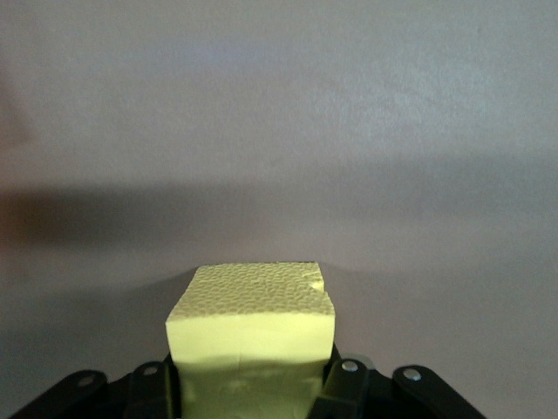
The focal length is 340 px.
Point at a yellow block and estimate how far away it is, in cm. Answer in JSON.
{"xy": [250, 326], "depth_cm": 11.3}
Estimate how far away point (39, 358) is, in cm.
17.4
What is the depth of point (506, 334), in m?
0.184
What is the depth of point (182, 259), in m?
0.169
